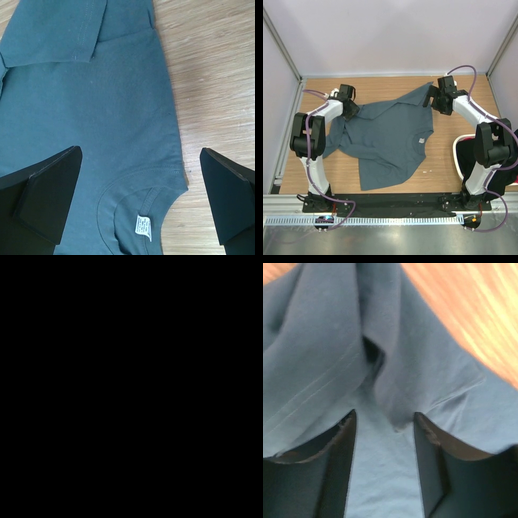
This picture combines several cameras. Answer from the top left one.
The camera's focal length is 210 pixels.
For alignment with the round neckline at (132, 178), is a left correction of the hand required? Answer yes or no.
yes
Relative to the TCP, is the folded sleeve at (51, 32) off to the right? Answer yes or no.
no
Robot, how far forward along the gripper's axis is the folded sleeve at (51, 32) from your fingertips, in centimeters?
~15.0 centimeters
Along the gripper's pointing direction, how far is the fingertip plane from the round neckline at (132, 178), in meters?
~0.038 meters
